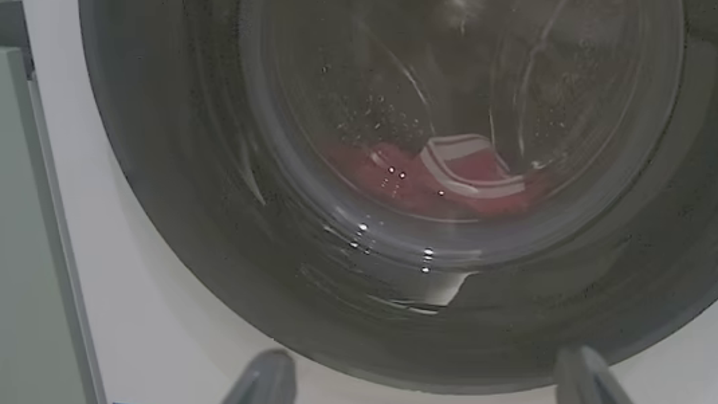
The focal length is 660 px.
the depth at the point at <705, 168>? 45.4 centimeters
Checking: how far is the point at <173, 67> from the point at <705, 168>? 38.0 centimeters
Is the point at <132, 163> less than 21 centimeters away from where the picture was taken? No
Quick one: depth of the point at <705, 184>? 45.6 centimeters
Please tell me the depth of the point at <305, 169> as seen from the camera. 56.6 centimeters
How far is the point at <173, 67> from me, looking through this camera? 50.3 centimeters
